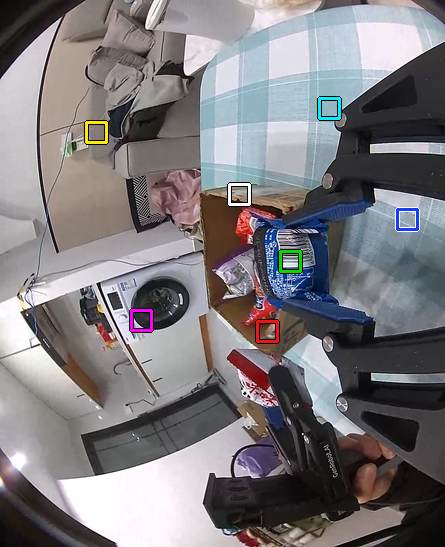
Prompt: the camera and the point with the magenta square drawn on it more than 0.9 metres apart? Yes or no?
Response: Yes

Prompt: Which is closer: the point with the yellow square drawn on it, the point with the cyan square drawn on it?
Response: The point with the cyan square drawn on it

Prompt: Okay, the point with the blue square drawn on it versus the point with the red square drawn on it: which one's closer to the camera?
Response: The point with the blue square drawn on it

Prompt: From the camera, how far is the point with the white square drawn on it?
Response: 0.220 metres

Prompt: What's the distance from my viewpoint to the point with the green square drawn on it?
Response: 0.117 metres

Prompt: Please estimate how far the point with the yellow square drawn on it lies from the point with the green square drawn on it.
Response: 1.871 metres

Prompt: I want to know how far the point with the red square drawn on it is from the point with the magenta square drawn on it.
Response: 1.564 metres

